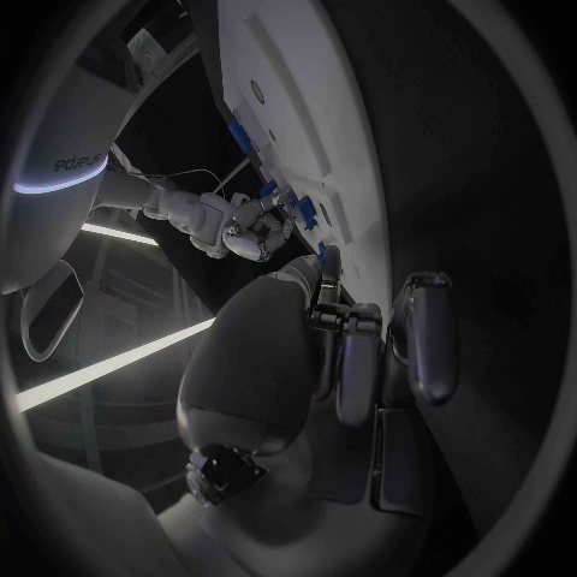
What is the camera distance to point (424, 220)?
6.6cm

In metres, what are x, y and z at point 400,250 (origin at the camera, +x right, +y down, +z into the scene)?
(0.080, -0.023, 0.102)

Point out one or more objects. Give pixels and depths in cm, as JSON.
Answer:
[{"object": "board", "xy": [301, 108], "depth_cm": 8.8}]

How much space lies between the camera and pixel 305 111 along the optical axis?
9.0 cm

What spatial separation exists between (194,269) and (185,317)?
1560 millimetres

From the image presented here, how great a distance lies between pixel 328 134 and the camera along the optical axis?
0.289 ft

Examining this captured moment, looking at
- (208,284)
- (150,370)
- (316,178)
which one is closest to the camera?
(316,178)

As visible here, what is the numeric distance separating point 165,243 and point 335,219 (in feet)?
5.839

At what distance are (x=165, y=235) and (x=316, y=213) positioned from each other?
1.698 m

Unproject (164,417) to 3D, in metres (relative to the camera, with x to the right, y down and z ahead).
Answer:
(-1.944, 1.575, 1.754)

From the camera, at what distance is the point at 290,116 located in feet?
0.313

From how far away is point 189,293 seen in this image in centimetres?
272.7

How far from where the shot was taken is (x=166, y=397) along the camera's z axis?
1997 mm

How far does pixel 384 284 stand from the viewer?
0.144m

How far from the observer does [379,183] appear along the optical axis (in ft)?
0.267

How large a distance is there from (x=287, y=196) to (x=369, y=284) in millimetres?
197

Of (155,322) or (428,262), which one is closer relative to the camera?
(428,262)

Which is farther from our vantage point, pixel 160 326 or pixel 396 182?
pixel 160 326
